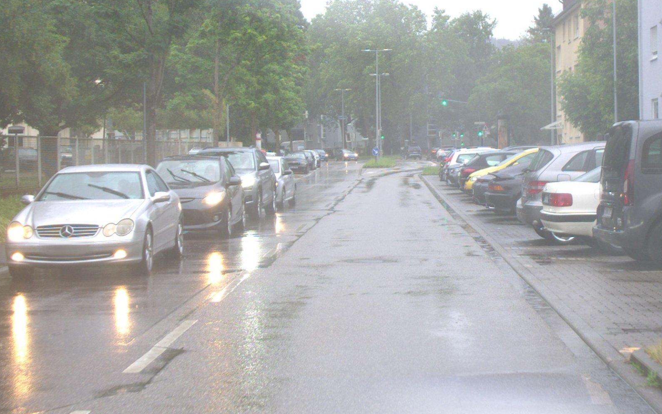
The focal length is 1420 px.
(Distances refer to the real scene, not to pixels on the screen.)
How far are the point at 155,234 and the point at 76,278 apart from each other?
109 centimetres

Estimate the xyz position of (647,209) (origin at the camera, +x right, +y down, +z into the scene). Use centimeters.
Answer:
(368, 3, 1655)

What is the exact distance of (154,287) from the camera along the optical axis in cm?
1705

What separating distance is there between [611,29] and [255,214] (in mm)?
39334

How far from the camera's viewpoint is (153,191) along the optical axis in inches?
712

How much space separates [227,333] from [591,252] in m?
8.68

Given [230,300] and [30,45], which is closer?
[230,300]

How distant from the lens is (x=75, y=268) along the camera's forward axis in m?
17.5

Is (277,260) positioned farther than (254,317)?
Yes

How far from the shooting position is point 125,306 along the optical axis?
1721cm

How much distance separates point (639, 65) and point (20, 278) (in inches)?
1922

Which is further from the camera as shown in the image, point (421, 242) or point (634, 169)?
point (421, 242)

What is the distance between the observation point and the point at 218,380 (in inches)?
359

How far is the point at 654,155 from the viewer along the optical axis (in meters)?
16.6

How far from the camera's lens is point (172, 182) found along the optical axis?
19.8 metres

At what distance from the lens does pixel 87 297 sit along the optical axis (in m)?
17.0

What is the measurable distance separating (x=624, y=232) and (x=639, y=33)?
155 ft

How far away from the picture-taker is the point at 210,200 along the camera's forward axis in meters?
24.6

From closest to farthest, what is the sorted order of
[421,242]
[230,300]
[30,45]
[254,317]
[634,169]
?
[254,317] < [230,300] < [634,169] < [421,242] < [30,45]

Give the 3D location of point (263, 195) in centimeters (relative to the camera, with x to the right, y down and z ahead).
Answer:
(-147, -25, 3103)

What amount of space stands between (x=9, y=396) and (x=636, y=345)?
14.8 ft

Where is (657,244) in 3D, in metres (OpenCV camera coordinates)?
(4.12, 0.47, 17.95)

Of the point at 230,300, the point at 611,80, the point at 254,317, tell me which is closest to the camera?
the point at 254,317
